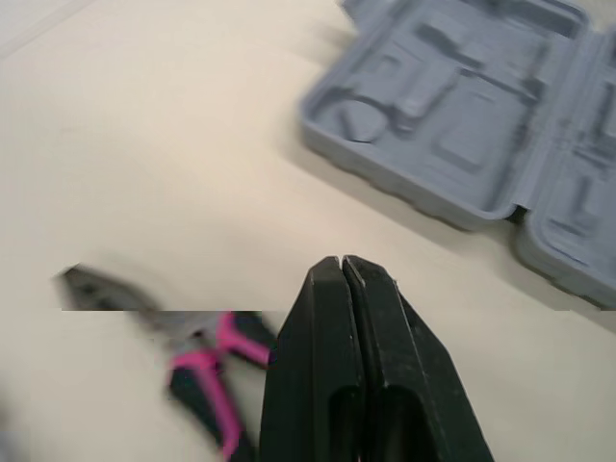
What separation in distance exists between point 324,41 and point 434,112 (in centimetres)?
9.0

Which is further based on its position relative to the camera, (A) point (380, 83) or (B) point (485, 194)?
(A) point (380, 83)

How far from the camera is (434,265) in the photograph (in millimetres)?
184

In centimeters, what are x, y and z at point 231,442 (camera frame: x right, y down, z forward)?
(-2.5, 6.6, 11.9)

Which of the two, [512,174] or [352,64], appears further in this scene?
[352,64]

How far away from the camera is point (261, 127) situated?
0.704 ft

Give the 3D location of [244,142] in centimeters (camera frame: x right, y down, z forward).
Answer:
(-3.6, -4.9, 20.9)

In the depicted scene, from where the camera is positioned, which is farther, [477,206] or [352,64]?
[352,64]

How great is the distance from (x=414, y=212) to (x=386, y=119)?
2.21 inches

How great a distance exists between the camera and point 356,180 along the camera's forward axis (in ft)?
0.665

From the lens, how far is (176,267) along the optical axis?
17.4 centimetres

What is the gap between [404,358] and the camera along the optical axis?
0.198ft

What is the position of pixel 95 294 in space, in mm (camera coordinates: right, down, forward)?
(-87, 25, 153)

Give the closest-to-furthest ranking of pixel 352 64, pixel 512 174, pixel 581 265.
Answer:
pixel 581 265 → pixel 512 174 → pixel 352 64

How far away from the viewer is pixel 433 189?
0.593 ft

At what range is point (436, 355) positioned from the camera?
65 millimetres

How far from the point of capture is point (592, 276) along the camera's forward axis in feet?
0.532

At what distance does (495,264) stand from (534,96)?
0.117 m

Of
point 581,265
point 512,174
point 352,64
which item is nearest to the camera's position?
point 581,265

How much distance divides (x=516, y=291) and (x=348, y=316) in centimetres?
14.5

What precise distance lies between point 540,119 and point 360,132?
4.04 inches

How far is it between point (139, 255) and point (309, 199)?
3.38 inches

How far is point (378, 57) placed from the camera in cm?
23.5
